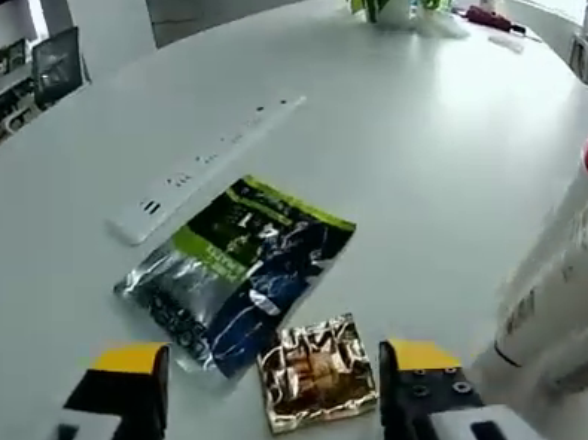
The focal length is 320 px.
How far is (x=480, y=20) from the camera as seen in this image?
93.3cm

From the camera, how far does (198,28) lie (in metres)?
2.665

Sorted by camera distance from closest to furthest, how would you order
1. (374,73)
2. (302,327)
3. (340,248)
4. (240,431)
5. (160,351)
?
(160,351) → (240,431) → (302,327) → (340,248) → (374,73)

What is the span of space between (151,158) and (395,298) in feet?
0.971

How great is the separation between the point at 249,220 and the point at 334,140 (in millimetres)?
141

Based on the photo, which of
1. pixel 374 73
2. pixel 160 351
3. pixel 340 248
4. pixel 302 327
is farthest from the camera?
pixel 374 73

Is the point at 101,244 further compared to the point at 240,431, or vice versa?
the point at 101,244

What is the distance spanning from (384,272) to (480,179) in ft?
0.511

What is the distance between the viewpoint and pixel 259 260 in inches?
8.69

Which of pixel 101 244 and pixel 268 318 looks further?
pixel 101 244

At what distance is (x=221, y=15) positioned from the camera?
2.461m

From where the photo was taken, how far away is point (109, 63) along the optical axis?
78.77 inches

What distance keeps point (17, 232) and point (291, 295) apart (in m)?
0.326

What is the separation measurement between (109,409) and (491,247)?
25.8cm

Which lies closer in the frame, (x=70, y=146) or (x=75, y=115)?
(x=70, y=146)

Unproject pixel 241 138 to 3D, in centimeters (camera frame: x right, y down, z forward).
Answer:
(-5.9, -9.2, 34.4)

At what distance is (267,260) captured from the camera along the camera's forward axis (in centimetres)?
22.1

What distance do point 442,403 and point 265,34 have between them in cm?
86.1

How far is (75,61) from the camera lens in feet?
4.050

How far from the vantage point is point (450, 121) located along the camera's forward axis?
13.82 inches

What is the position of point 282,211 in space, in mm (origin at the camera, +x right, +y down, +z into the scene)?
(-10, -7, 254)

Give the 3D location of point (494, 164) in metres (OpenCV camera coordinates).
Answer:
(0.219, -0.056, 0.286)

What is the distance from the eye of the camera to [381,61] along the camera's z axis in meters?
0.515
